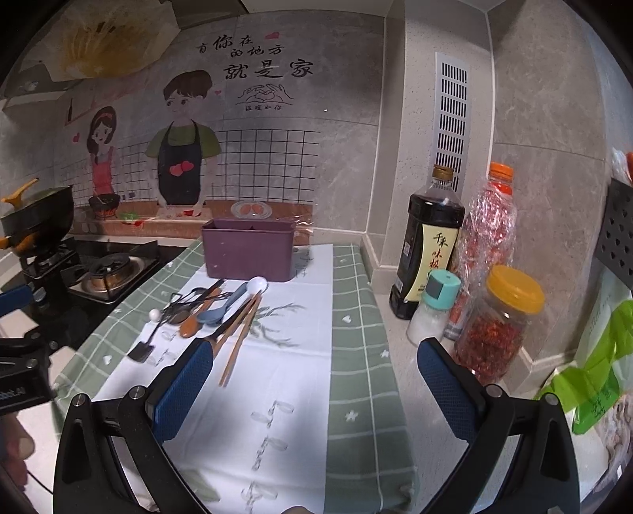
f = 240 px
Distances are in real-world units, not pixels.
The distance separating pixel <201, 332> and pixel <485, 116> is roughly 63.8 centimeters.
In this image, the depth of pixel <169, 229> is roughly 65.7 centimeters.
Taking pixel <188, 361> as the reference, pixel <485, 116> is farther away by 22.9 centimeters.
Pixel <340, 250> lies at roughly 61.3 centimeters from the camera.
